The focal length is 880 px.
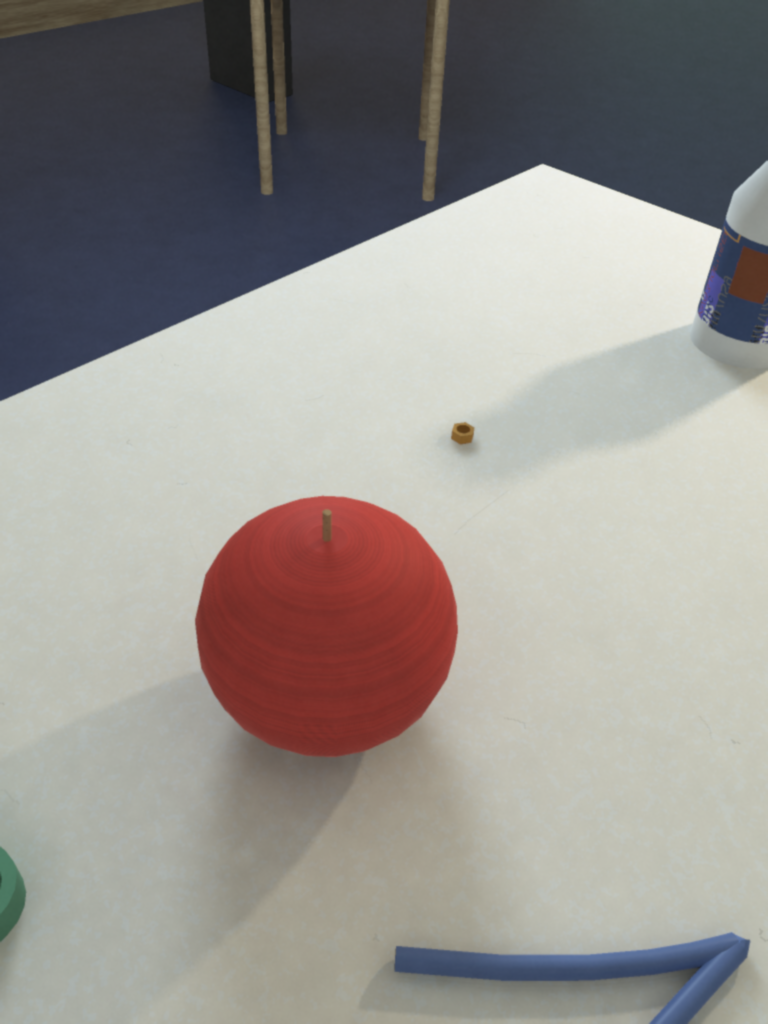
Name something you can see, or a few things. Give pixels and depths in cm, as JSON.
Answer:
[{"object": "nut", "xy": [462, 433], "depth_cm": 40.1}]

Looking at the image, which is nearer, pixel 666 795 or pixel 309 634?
pixel 309 634

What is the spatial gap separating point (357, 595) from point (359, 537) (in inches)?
0.77

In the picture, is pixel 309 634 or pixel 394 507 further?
pixel 394 507

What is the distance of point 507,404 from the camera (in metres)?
0.427

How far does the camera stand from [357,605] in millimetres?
239

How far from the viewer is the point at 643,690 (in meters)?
0.307

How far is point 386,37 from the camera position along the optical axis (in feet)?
9.959

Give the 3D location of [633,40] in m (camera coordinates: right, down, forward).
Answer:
(0.884, -1.671, 3.123)

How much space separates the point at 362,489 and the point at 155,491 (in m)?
0.087

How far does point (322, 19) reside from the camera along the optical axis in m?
3.169

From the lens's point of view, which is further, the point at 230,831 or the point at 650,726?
the point at 650,726

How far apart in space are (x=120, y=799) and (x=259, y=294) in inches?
12.15

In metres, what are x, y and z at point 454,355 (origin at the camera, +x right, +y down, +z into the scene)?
(0.037, -0.081, 0.457)

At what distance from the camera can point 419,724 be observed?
0.962ft

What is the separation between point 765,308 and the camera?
0.435m

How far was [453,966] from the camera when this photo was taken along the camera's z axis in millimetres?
232

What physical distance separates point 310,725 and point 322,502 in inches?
2.59
